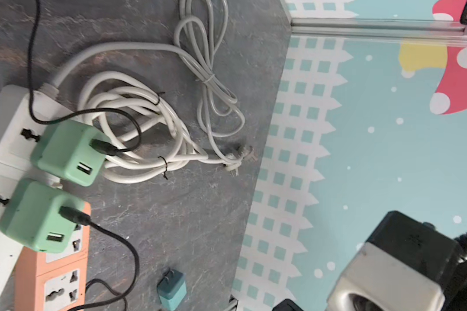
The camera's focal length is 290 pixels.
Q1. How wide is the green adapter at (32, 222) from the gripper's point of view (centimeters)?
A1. roughly 5.1 centimeters

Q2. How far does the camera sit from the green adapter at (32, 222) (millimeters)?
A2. roughly 201 millimeters

